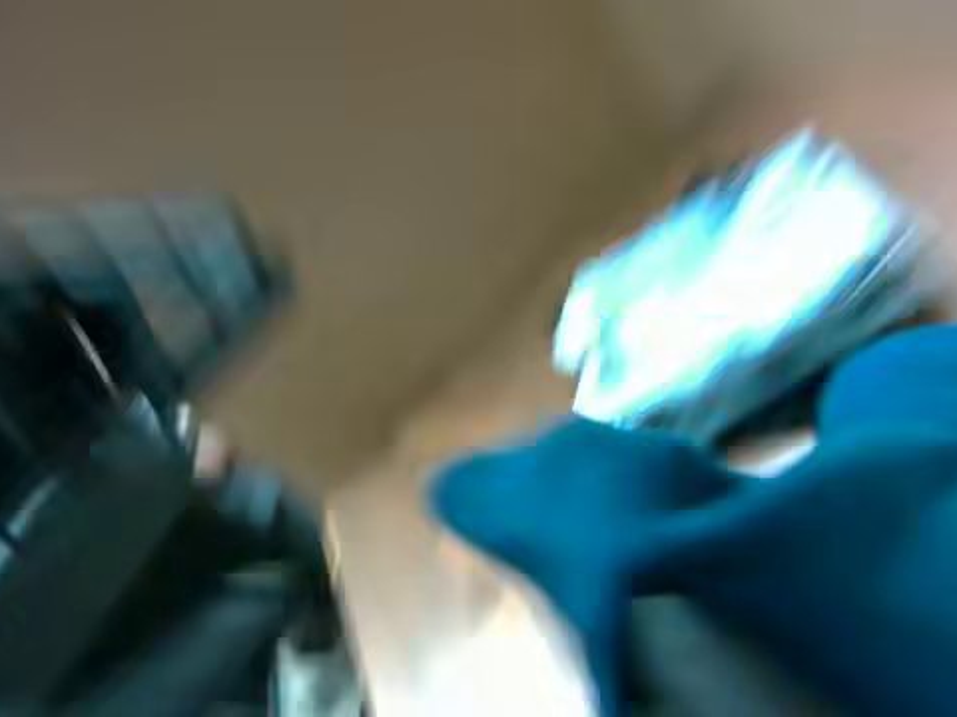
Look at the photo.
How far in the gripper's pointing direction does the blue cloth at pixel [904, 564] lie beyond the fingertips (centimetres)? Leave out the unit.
1.1
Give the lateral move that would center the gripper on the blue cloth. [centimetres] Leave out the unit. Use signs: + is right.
+7.3
